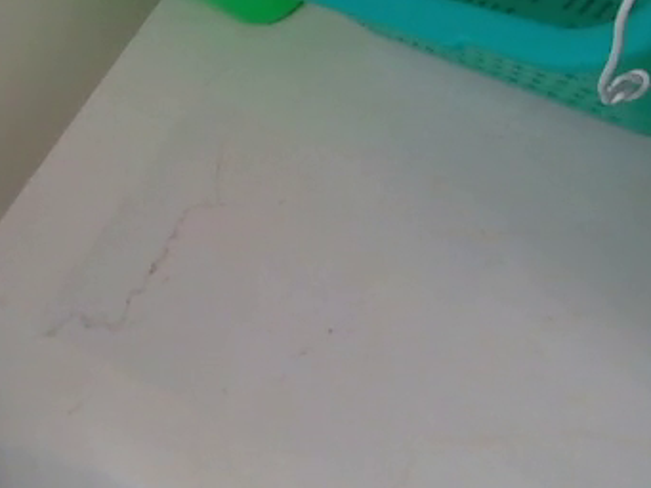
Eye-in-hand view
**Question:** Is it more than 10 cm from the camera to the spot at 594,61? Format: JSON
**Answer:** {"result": true}

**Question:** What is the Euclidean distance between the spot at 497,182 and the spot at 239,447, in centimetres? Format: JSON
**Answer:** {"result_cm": 16.8}

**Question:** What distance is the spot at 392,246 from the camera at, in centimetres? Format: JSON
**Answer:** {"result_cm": 35.4}

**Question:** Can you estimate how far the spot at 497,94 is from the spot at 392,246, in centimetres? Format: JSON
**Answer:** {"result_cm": 8.8}

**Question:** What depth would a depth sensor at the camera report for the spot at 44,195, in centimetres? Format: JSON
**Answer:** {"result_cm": 55.2}

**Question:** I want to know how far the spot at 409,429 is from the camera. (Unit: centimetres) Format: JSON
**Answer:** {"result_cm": 30.6}

